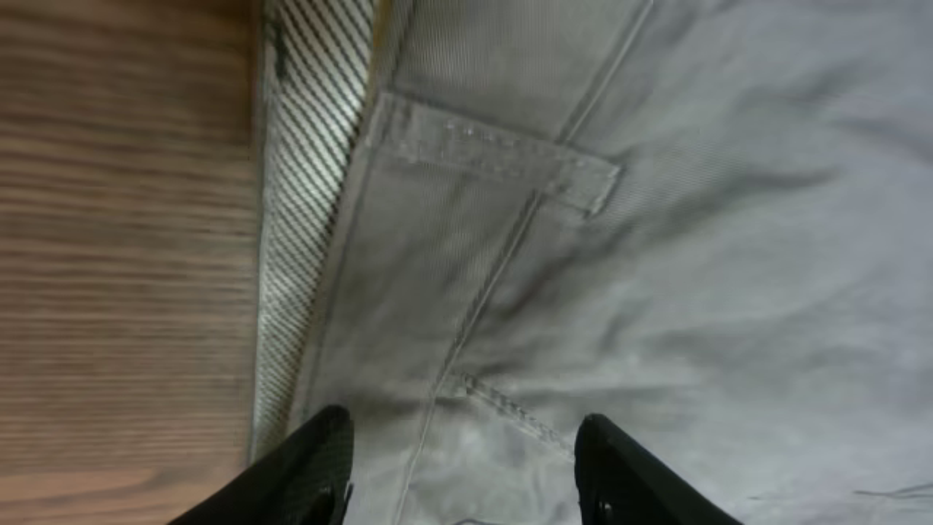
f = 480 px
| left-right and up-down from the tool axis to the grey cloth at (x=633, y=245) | 4.2 cm to the right, 2.5 cm up |
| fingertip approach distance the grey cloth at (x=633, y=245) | 3.7 cm |
